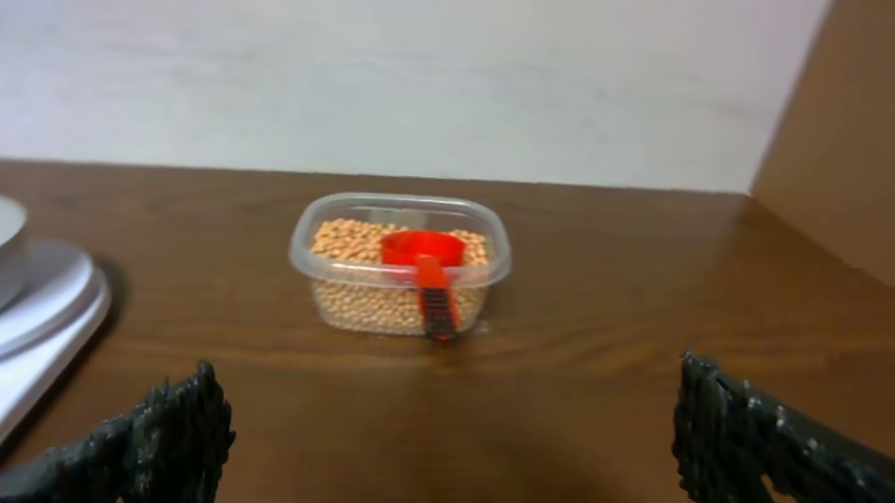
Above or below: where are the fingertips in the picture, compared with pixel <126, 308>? below
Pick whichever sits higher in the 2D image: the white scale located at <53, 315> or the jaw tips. the white scale located at <53, 315>
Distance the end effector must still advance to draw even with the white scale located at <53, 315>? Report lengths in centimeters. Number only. 17.3
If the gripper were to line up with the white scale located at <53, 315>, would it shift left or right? left
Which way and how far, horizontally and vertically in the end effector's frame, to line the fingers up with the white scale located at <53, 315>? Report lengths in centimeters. left 25.3; down 8.8
